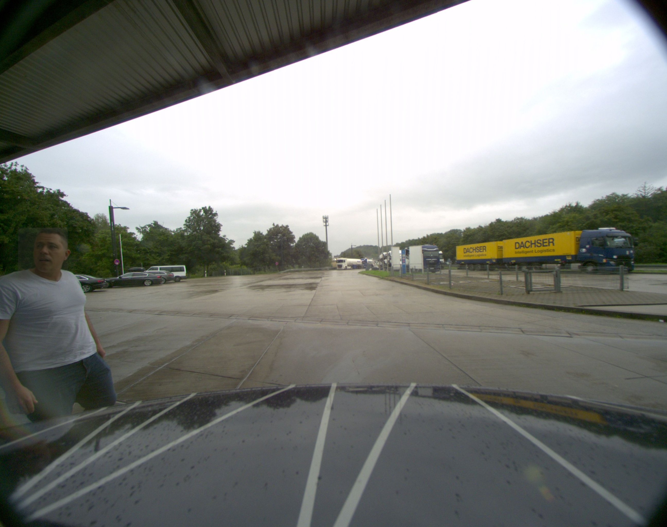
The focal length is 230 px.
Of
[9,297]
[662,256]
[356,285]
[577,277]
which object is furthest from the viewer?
[662,256]

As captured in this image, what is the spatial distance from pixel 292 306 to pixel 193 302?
562cm

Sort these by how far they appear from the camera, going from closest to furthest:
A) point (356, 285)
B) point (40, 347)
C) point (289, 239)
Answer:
point (40, 347) → point (356, 285) → point (289, 239)

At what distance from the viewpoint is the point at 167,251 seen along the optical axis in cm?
3937

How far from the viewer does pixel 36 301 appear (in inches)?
53.1

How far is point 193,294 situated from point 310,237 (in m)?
51.0

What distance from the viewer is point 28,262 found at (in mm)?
1370

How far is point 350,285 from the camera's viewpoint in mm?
17326

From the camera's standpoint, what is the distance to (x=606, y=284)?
9208mm

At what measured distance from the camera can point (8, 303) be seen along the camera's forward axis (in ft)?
4.37

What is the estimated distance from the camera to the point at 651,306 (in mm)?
6691

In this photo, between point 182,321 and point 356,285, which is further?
point 356,285

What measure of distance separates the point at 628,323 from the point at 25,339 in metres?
9.73

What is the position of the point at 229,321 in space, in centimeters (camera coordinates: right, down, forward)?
(-323, 170, 719)

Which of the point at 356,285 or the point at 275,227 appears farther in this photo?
the point at 275,227

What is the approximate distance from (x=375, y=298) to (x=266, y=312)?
5.17 metres

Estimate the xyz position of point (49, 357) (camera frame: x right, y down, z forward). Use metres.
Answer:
(-1.68, 0.54, 1.38)

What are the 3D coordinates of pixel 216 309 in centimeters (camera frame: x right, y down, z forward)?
(-465, 170, 918)

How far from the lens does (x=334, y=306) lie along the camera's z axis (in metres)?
9.08

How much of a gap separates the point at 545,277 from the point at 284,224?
58148 millimetres

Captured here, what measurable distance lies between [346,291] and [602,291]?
36.2ft

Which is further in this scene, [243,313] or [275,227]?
[275,227]

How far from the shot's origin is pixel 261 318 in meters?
7.32
